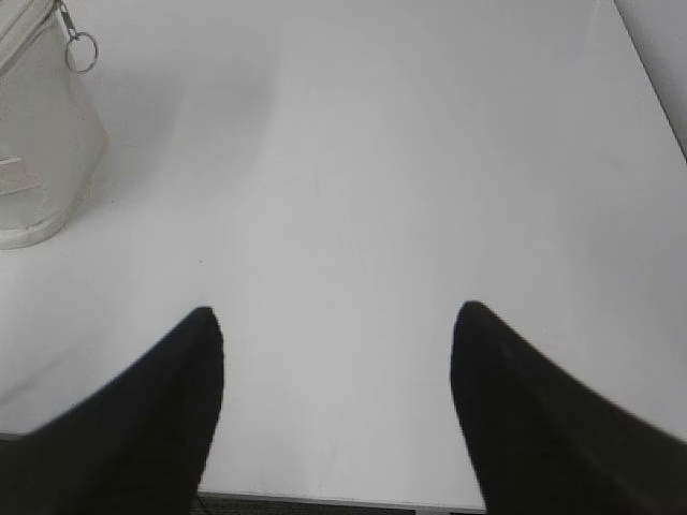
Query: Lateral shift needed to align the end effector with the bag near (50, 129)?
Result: Just about 199 millimeters left.
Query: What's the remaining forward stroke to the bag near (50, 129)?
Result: 279 millimeters from the fingertips.
